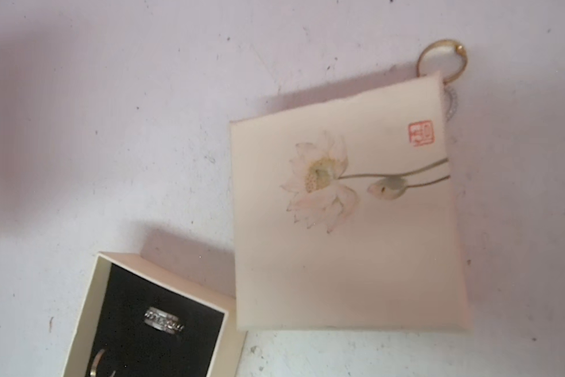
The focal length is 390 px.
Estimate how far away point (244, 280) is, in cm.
17.2
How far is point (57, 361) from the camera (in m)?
0.260
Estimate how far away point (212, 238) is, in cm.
22.2
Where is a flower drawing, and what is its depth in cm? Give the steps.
Location: (324, 202)
Opposite edges: (306, 143), (330, 232)
Size in the image = √((330 − 306)² + (232 − 143)²) = 92 px
Actual size ≈ 3.7 cm
Distance = focal length × actual size ÷ size in the image = 390 × 3.7 ÷ 92 = 15.7 cm
